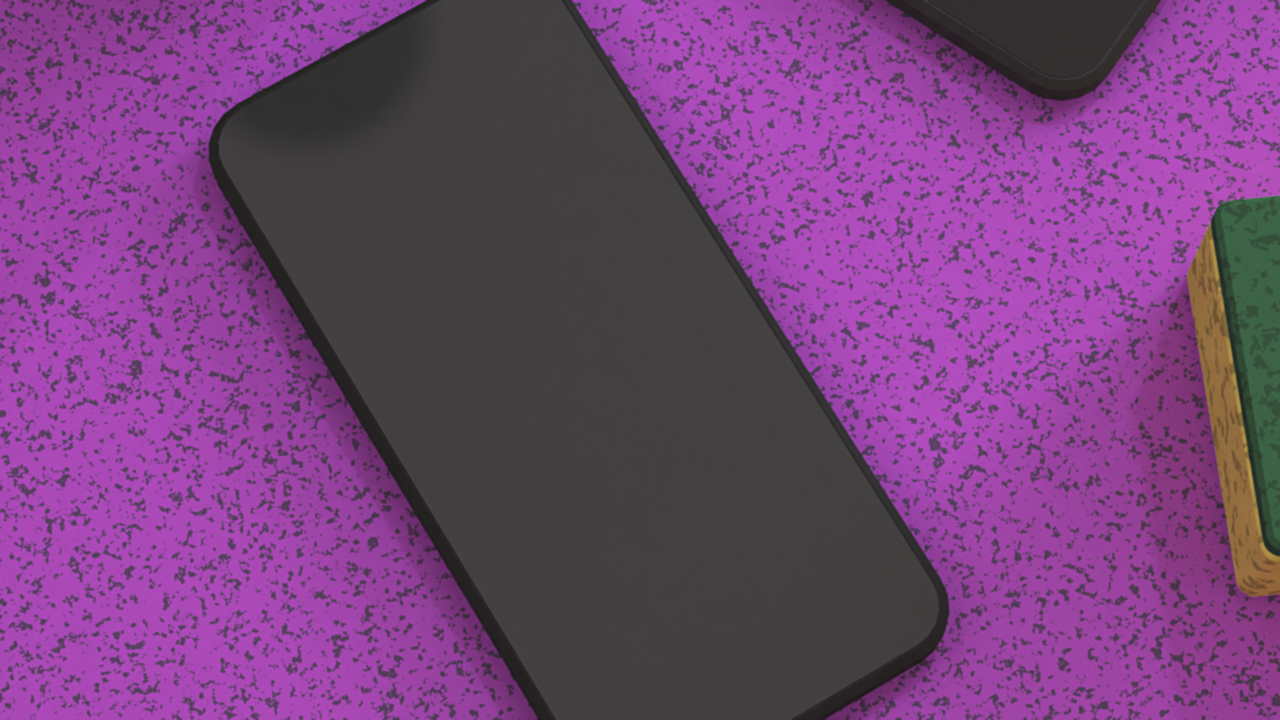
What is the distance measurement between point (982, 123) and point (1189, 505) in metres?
0.08

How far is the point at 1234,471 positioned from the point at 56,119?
224 millimetres

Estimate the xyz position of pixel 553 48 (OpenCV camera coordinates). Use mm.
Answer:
(-16, -57, 709)

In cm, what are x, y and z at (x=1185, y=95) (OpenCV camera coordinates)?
(10.1, -4.9, 71.6)

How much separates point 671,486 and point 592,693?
0.04 m

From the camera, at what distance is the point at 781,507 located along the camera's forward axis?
684 mm

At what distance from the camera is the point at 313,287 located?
2.280 ft

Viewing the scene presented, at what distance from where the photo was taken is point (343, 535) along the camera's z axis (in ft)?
2.26

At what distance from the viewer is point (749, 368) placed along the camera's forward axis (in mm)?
691

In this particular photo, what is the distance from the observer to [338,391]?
27.47 inches

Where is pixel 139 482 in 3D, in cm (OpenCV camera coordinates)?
(-9.0, 2.2, 69.2)

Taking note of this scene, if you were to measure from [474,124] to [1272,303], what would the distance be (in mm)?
148

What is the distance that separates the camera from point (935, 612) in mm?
678

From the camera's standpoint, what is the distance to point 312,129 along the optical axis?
2.309ft

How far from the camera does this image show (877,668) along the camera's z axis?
26.59 inches

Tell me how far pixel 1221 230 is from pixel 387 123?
0.15 metres

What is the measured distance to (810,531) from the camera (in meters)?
0.68

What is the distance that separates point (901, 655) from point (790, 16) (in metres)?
0.12
